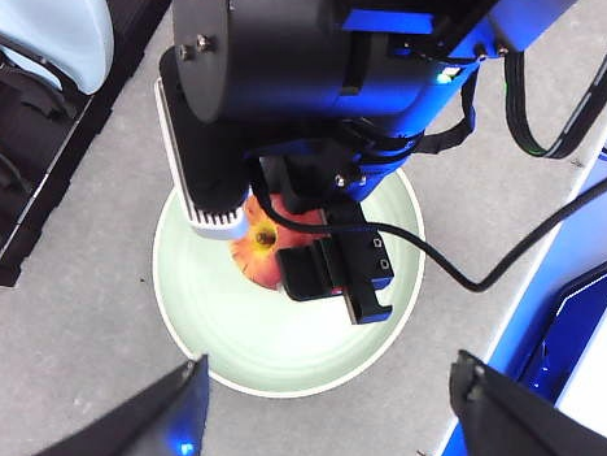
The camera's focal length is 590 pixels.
Between the rack at (x=11, y=135) and the spot at pixel (x=406, y=150), the one closer to the camera is the spot at pixel (x=406, y=150).
From the viewpoint of this photo, the spot at pixel (x=326, y=411) is 406 mm away.
From where the picture was taken, the spot at pixel (x=39, y=441) is about 465 mm away.
Of the spot at pixel (x=424, y=53) and the spot at pixel (x=114, y=92), the more remote from the camera is the spot at pixel (x=114, y=92).
From the rack at (x=11, y=135) to the spot at pixel (x=424, y=53) it is 457 mm.
The segment joining the spot at pixel (x=406, y=150) and the spot at pixel (x=25, y=360) has a length of 397 mm.
The straight-line distance between the spot at pixel (x=39, y=441) and the spot at pixel (x=326, y=411) is 232 mm.
From where the picture was taken, the spot at pixel (x=184, y=347) is about 420 mm away.
